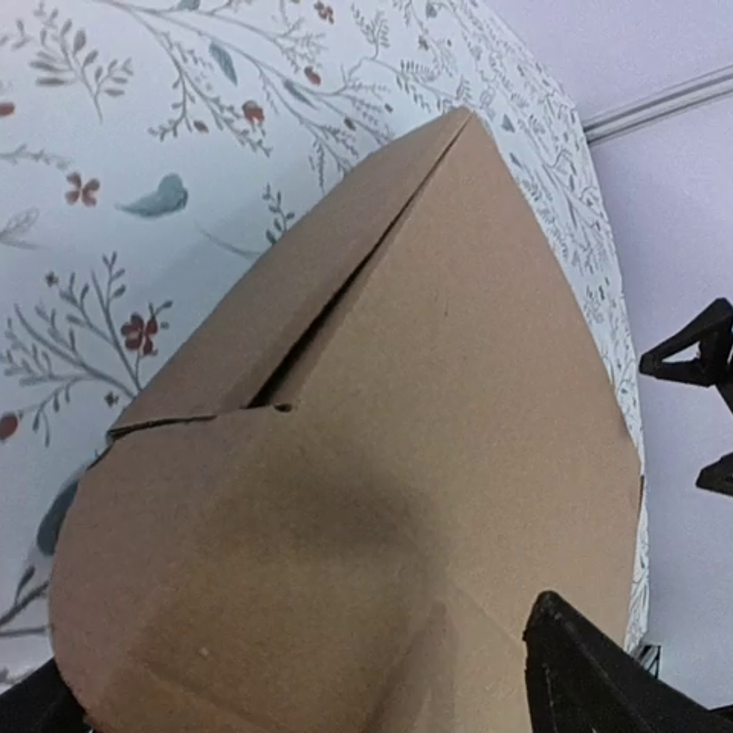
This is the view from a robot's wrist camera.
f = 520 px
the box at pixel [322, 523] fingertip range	2.5 centimeters
